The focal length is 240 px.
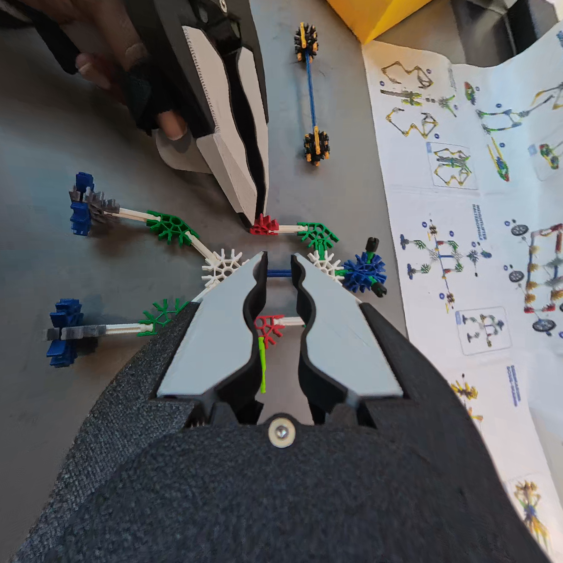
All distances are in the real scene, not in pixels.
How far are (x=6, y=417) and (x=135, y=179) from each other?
169 mm

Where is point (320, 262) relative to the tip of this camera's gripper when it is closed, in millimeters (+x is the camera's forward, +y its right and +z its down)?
(39, 32, -1)

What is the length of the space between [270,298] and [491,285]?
25.8 cm

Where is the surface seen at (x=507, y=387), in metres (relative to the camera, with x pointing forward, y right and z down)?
(0.250, 0.239, 0.112)

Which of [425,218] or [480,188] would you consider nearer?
[425,218]

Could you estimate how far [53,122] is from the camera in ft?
0.55

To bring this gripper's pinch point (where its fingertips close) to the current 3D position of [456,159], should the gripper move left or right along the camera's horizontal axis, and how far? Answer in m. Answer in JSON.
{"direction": "right", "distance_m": 0.211}

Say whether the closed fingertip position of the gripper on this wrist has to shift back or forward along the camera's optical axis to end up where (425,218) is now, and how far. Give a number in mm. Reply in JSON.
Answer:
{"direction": "forward", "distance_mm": 104}

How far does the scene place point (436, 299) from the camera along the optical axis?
243mm

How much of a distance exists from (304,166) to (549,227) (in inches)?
11.46

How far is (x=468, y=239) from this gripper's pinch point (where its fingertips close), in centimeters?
24.6

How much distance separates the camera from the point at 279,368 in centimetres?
18.7

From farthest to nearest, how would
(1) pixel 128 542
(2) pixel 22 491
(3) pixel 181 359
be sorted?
(2) pixel 22 491 > (3) pixel 181 359 > (1) pixel 128 542

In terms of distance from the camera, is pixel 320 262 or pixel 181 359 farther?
pixel 320 262

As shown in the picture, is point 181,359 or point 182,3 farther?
point 182,3

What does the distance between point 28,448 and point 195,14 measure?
9.73 inches

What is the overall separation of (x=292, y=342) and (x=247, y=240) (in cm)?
9.3

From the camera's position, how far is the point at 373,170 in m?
0.25

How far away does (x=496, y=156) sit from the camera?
0.985ft

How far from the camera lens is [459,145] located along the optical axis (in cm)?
28.8

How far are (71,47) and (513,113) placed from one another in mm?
464

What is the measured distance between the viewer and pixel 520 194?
0.29 meters

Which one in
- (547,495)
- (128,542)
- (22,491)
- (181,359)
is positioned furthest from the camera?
(547,495)

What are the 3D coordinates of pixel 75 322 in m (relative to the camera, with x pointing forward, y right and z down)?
(0.144, -0.125, 0.025)

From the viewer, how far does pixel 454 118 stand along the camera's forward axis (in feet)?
0.96

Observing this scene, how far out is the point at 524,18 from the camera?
0.36 meters

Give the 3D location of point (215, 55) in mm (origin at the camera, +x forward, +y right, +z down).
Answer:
(121, -34, -116)
